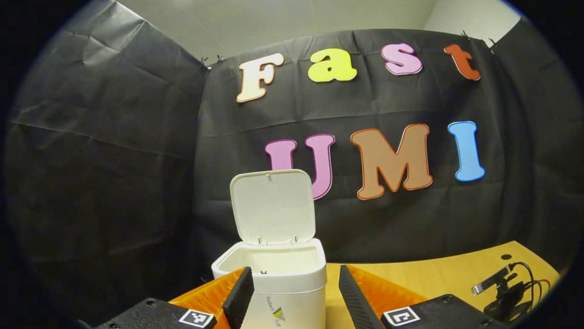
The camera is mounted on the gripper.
Guess how far the point at <245, 160> is from the lens. (Unit: centimetres) Answer in a sentence.
Answer:
The distance from the camera to the point at <245, 160> is 91.4cm.
What's the distance between the point at <380, 162> and the point at <367, 201> (centimetres)? Answer in a sentence.
Answer:
The direct distance between the point at <380, 162> and the point at <367, 201> works out to 17.9cm.
Pick the nearer of the point at <256, 137> and the point at <192, 48>. Answer in a sentence.
Answer:
Between the point at <256, 137> and the point at <192, 48>, the one that comes first in depth is the point at <256, 137>.
Estimate depth: the point at <380, 162>. (Unit: centimetres) Answer in a sentence.
Answer:
Seen from the camera, the point at <380, 162> lies at a depth of 72.1cm.
How far back from the lens is the point at <180, 213> (centimetres)? Answer in a sentence.
Answer:
The estimated depth of the point at <180, 213> from the camera is 80.5cm.
If I'm looking through this camera, how far away is the point at <367, 201> (centimetres)? Answer in a sentence.
Answer:
The camera's distance to the point at <367, 201> comes out to 73.3cm.
